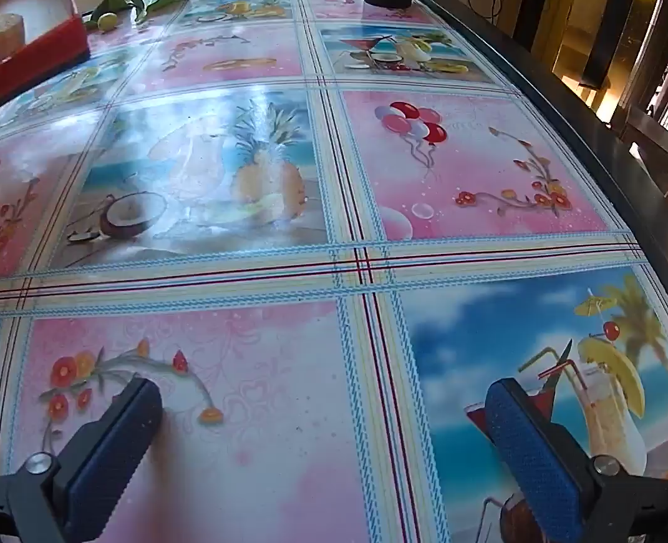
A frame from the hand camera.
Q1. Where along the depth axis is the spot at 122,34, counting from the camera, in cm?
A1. 30.5 cm

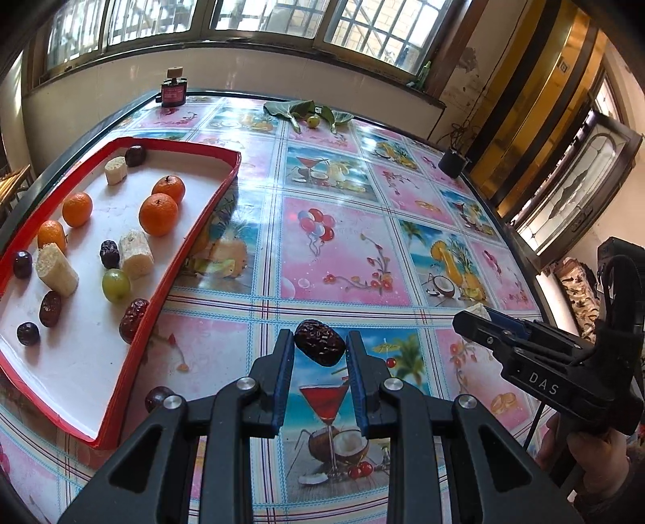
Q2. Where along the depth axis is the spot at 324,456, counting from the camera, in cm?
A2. 12.0 cm

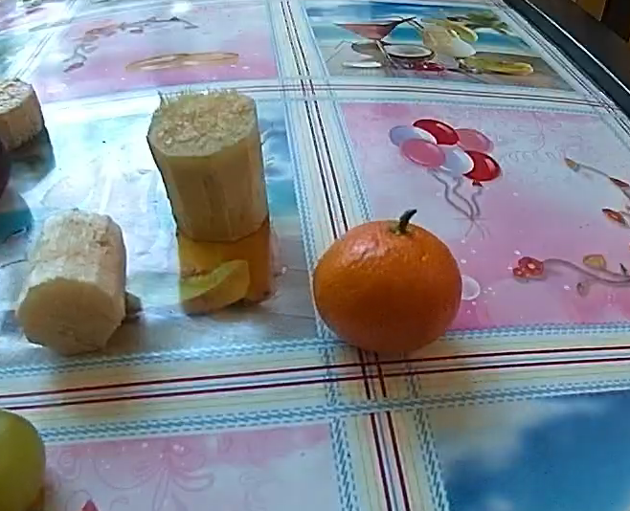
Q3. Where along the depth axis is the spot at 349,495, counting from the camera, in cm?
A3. 11.0 cm

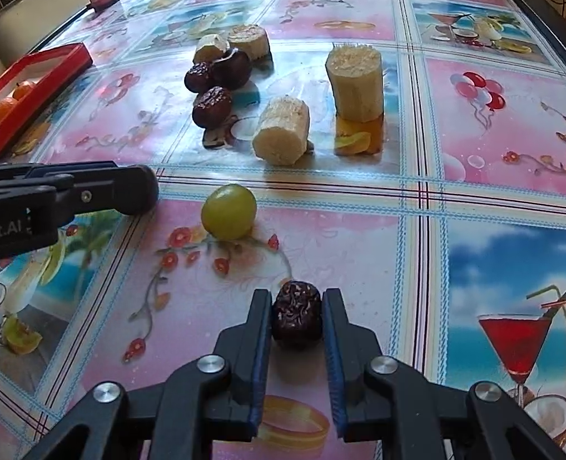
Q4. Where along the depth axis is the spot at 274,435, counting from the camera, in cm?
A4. 9.9 cm

